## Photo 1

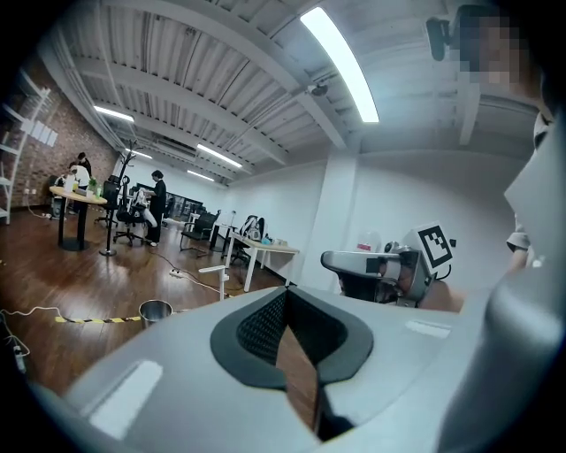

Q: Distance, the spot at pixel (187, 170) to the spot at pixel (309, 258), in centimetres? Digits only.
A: 587
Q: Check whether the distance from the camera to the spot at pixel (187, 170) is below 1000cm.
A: Yes.
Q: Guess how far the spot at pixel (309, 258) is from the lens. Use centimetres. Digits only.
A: 211
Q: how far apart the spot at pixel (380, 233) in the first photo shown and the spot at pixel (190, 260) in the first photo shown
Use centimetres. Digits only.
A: 332
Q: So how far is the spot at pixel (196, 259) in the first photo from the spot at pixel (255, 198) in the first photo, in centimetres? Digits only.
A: 245
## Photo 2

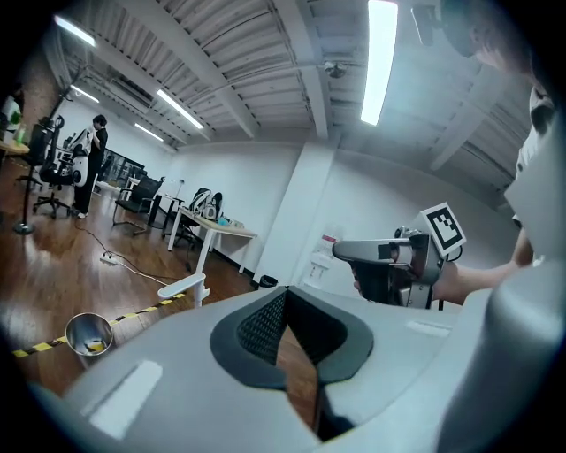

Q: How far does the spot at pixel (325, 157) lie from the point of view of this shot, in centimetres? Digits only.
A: 197
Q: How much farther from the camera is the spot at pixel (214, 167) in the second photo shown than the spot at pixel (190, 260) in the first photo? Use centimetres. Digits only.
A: 84
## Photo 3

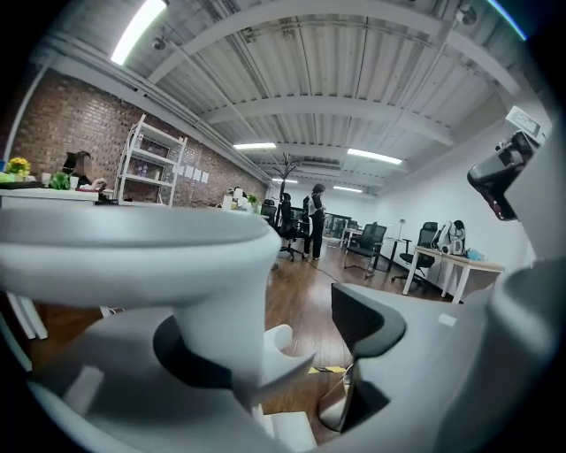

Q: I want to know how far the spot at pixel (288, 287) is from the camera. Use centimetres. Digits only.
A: 147
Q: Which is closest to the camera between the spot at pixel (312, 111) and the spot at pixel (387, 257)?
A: spot at pixel (312, 111)
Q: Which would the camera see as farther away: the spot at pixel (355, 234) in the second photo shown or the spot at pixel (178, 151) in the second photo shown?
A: spot at pixel (178, 151) in the second photo shown
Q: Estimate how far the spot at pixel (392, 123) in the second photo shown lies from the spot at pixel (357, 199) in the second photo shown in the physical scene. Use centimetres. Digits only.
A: 136
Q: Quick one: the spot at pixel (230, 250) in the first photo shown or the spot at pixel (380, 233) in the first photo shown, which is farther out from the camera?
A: spot at pixel (230, 250) in the first photo shown
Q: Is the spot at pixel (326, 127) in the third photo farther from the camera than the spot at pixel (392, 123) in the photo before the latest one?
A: Yes.
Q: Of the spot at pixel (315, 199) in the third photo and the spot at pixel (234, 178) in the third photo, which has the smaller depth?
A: spot at pixel (315, 199) in the third photo
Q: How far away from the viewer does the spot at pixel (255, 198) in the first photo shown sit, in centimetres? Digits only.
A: 413
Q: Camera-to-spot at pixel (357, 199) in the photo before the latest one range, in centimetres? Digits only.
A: 185
